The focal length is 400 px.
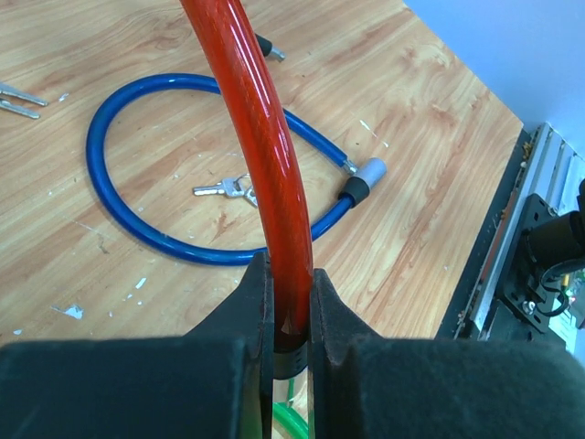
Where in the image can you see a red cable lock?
[271, 155]

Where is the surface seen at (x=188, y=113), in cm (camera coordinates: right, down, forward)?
(-8.8, -9.0, 33.7)

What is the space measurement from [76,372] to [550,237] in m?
0.501

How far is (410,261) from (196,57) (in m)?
0.279

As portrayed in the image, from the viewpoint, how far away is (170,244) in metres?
0.271

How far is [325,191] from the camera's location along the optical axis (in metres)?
0.368

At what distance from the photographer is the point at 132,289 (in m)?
0.257

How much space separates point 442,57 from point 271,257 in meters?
0.595

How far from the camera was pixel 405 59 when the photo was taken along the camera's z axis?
0.536 m

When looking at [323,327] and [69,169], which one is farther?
[69,169]

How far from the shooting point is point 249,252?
295mm

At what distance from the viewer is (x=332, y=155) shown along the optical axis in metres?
0.380

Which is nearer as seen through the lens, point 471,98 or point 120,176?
point 120,176

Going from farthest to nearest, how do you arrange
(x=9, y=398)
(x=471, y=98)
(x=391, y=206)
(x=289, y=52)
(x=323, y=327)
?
(x=471, y=98) → (x=289, y=52) → (x=391, y=206) → (x=323, y=327) → (x=9, y=398)

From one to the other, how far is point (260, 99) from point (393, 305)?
0.293 m

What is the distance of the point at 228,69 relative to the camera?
87 millimetres

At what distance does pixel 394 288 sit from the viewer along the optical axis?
35.5 centimetres

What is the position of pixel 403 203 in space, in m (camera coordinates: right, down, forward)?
(0.116, -0.017, 0.409)
